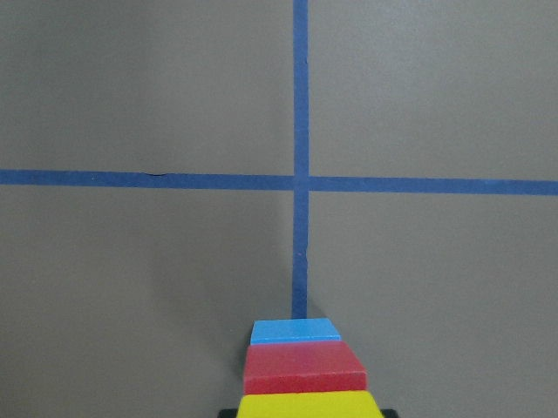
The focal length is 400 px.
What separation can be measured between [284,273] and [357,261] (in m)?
0.048

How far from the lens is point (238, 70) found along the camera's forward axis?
27.3 cm

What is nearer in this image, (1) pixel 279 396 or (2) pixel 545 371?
(1) pixel 279 396

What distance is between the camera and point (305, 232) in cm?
26.7

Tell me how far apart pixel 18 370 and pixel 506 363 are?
0.316m

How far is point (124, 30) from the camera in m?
0.273

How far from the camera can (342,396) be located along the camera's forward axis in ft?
0.512

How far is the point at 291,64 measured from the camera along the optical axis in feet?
0.897

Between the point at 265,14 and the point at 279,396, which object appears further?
the point at 265,14

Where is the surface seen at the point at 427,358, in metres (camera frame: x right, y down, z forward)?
(0.097, 0.097, 0.264)

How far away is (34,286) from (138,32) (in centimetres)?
18.1

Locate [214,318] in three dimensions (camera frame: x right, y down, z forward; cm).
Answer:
(-4.2, 7.0, 26.3)

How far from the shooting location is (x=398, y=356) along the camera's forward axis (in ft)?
0.865

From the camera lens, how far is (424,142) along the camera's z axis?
0.893ft

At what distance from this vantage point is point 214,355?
0.261 m

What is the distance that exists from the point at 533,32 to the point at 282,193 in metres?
0.206

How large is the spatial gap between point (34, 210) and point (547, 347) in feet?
1.148

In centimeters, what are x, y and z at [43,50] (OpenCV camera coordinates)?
(-15.9, -10.8, 27.1)

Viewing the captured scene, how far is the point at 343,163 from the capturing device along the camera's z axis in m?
0.270

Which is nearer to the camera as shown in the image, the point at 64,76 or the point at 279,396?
the point at 279,396

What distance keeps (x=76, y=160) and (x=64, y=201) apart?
2.8 centimetres
